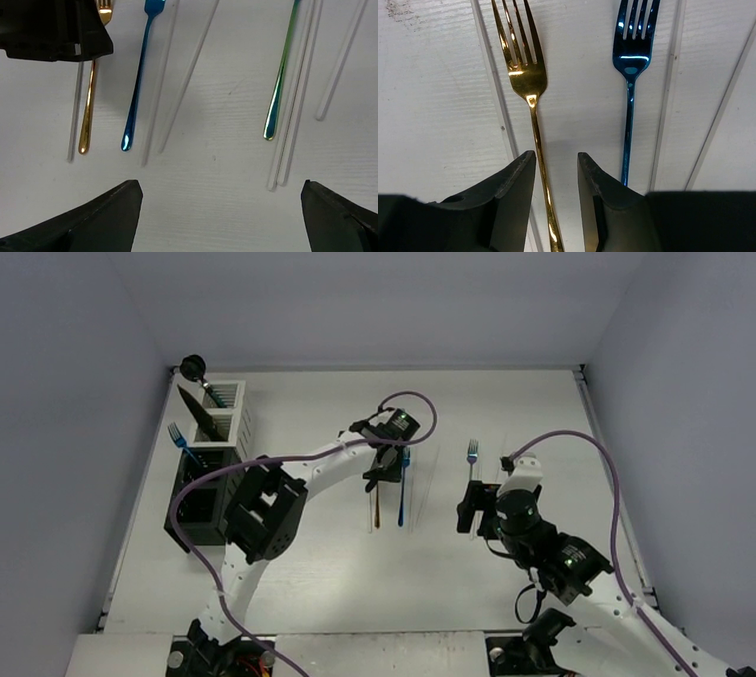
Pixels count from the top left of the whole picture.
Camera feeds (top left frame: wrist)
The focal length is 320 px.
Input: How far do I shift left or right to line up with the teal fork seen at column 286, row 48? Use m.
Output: From here, 0.066 m to the right.
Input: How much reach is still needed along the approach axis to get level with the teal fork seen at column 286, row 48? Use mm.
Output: Approximately 197 mm.
